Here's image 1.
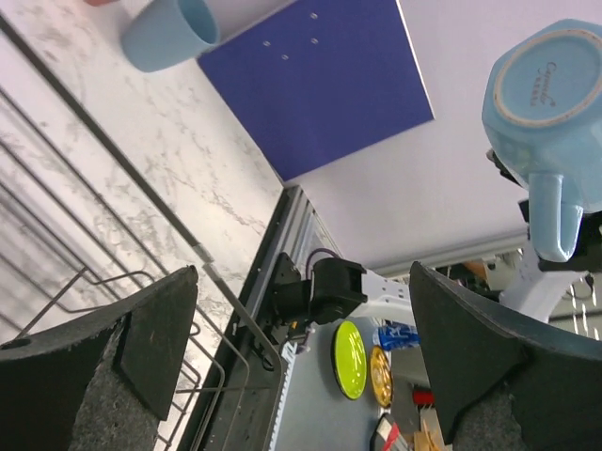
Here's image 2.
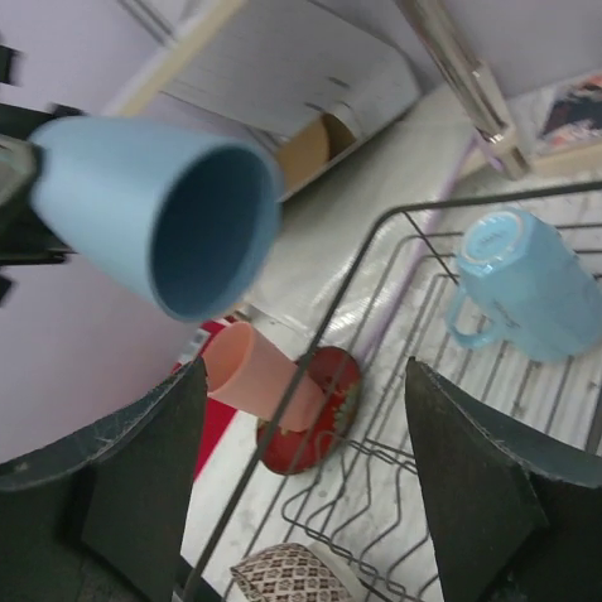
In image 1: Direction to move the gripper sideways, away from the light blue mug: left.
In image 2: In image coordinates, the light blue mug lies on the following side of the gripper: right.
